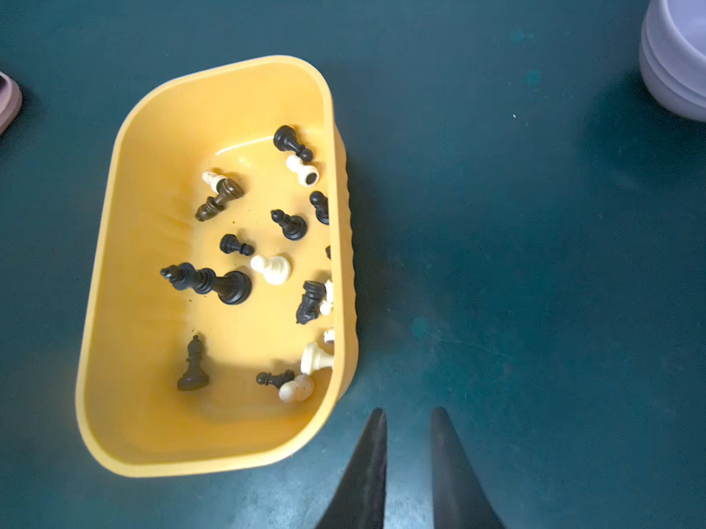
> how far is the black pawn @ (294,226) off the gripper centerline, left or right? Measure in cm.
Left 8.7 cm
> How far forward until the jaws are level with the black pawn @ (294,226)? Measure in cm.
Approx. 16.8 cm
> Before approaching the yellow storage box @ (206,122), how far must I move horizontally and vertically to be lined up? Measure in cm.
Left 16.8 cm, up 7.3 cm
> find the forward offset of the yellow storage box from the fingertips along the approach axis
Measure in cm.
Approx. 21.7 cm
